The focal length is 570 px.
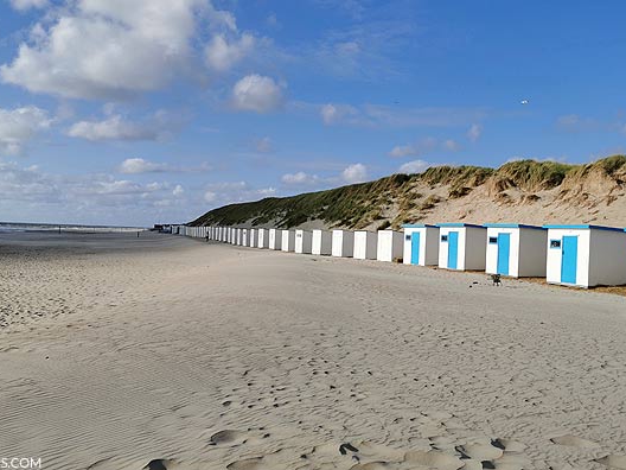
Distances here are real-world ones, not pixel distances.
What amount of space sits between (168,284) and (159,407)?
40.8ft

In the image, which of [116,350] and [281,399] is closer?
[281,399]

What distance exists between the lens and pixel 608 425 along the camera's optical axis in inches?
212

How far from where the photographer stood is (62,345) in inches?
328

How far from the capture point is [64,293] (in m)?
16.3

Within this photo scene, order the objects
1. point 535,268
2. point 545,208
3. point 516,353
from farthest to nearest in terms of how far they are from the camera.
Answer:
point 545,208, point 535,268, point 516,353

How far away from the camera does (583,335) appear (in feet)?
34.4

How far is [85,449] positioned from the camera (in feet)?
14.7

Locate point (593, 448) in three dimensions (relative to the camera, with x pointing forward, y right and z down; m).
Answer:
(4.80, 2.33, 1.77)

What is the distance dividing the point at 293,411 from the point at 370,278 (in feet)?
48.5

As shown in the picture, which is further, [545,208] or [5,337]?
[545,208]

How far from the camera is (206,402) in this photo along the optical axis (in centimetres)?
580

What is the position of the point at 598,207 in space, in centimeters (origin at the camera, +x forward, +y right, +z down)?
(3968, 1965, -192)

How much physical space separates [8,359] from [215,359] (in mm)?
2751

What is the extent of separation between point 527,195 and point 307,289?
3684 cm

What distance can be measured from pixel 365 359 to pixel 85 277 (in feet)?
54.6

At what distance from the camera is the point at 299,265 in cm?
2425

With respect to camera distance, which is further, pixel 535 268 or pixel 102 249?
pixel 102 249

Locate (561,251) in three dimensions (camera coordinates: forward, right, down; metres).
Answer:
(21.65, 9.34, 0.60)

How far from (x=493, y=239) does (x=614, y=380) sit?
60.5 feet

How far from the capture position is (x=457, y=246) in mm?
27105

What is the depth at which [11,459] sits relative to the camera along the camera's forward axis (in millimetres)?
4295

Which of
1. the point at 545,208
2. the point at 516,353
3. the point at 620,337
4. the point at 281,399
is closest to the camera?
the point at 281,399
